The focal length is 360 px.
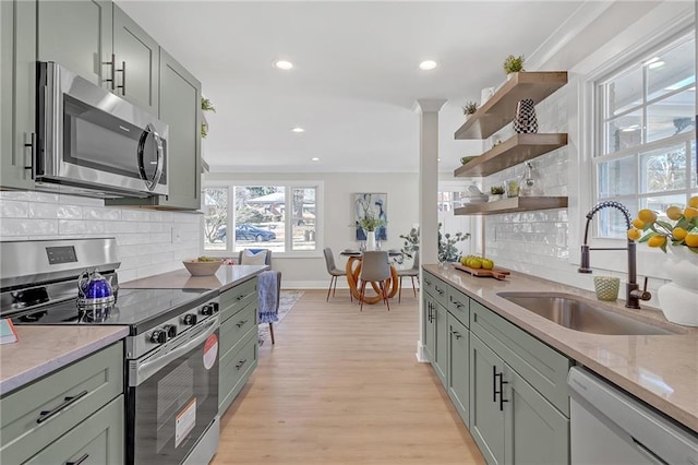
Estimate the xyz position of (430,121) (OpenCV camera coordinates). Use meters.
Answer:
(0.78, -1.06, 3.42)

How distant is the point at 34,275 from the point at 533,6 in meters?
2.72

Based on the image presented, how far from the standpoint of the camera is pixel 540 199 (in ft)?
7.29

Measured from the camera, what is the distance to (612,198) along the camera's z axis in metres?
1.93

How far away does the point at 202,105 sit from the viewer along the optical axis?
2785 millimetres

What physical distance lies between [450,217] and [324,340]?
446 centimetres

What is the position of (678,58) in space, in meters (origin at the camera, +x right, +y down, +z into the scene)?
(1.43, -0.75, 1.55)

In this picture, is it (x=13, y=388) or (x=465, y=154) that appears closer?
(x=13, y=388)

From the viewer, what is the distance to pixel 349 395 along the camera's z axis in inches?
104

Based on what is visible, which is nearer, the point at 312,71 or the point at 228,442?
the point at 228,442

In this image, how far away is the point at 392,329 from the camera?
4.41 metres

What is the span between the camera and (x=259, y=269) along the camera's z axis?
289 cm

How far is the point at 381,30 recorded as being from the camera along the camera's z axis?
2166mm

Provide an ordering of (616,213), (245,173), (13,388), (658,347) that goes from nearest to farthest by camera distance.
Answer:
(13,388), (658,347), (616,213), (245,173)

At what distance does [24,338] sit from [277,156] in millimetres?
5298

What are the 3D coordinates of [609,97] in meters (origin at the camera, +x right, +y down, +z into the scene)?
(1.44, -0.74, 1.98)

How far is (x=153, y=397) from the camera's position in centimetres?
135

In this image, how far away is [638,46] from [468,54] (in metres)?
1.03

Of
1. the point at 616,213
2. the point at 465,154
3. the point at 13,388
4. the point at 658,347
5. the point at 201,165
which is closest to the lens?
the point at 13,388

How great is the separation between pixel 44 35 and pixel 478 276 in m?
2.59

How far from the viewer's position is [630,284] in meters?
1.50

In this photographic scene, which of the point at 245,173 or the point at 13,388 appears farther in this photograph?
the point at 245,173

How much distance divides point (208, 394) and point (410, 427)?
123 cm
